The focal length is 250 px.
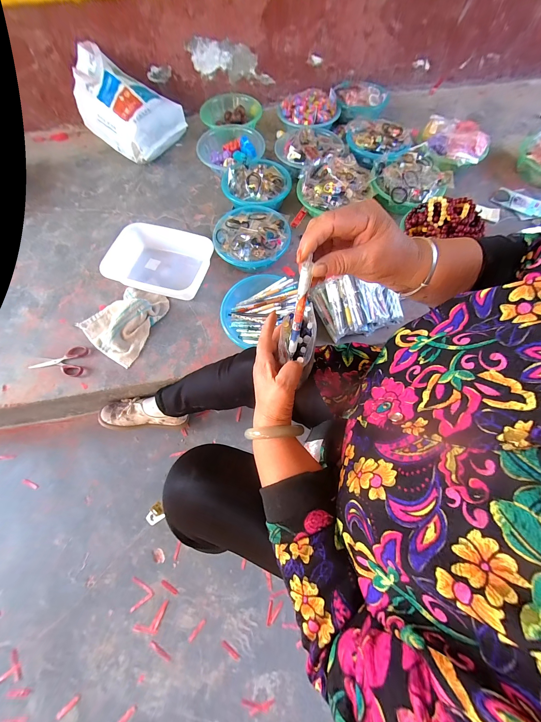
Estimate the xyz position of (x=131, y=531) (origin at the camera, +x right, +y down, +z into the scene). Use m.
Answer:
(-0.379, 0.467, 0.688)

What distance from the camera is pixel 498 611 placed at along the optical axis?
4.86 inches

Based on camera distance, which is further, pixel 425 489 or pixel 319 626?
pixel 319 626

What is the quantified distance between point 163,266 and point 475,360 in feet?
2.794

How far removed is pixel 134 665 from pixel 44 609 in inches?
10.32

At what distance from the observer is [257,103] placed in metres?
1.082

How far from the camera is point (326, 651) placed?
0.206 m

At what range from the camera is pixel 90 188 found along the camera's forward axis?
0.970 metres

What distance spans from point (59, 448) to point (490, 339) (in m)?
1.045

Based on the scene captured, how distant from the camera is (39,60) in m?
0.935

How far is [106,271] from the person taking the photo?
706 mm

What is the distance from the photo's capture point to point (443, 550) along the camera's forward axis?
0.514 ft

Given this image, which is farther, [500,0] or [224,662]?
[500,0]

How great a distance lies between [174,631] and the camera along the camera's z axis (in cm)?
61.3

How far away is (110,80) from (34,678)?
69.32 inches

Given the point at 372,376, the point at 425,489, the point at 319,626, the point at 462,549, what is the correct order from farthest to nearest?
1. the point at 372,376
2. the point at 319,626
3. the point at 425,489
4. the point at 462,549

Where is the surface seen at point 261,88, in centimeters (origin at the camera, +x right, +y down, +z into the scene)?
(-4.1, -119.3, 110.2)

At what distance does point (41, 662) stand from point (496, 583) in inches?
39.05

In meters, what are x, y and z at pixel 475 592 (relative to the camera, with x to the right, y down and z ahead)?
(0.108, 0.122, 0.133)

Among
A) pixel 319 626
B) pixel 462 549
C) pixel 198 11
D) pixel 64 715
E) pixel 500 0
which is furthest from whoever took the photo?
pixel 500 0

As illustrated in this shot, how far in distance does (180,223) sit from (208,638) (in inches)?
47.04

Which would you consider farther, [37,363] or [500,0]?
[500,0]

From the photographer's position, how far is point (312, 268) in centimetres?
23.4
